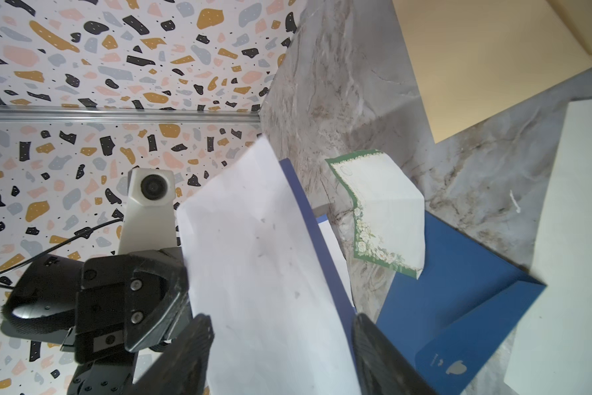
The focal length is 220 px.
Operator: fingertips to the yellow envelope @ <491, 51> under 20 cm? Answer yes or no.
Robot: no
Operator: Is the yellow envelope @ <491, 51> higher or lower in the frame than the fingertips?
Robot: higher
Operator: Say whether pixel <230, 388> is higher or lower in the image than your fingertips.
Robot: lower
